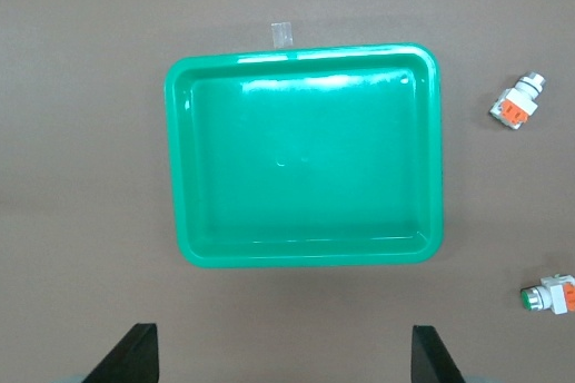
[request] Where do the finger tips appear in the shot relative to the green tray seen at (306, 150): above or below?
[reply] below
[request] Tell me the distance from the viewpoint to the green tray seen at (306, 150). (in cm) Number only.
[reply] 54.9
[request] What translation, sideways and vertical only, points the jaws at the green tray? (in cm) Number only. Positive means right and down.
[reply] 0.0, -5.5
